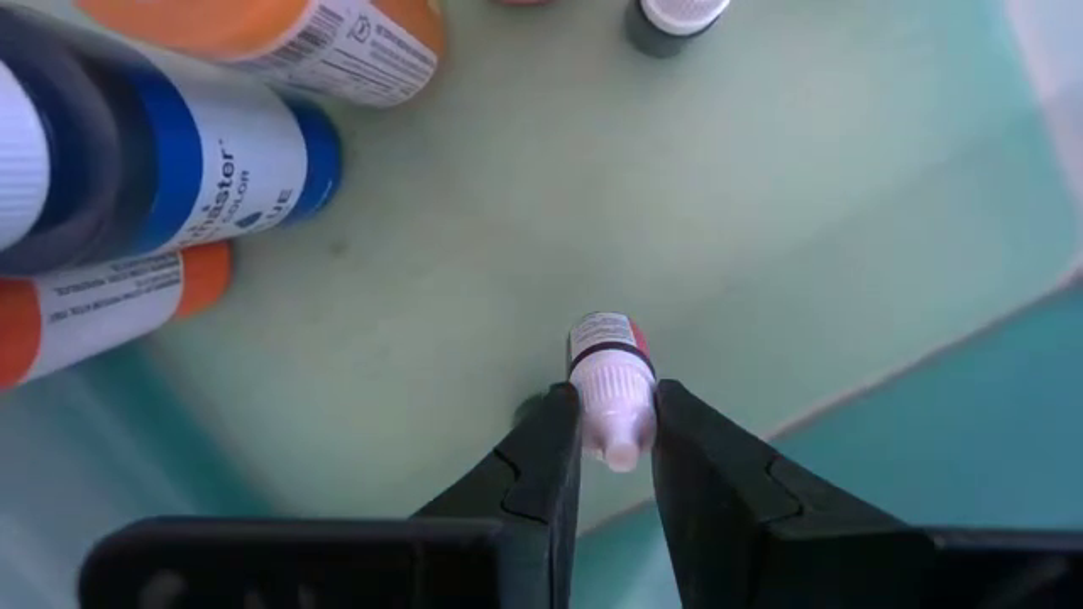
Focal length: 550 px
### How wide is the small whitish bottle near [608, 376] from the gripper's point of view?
Probably around 1.5 cm.

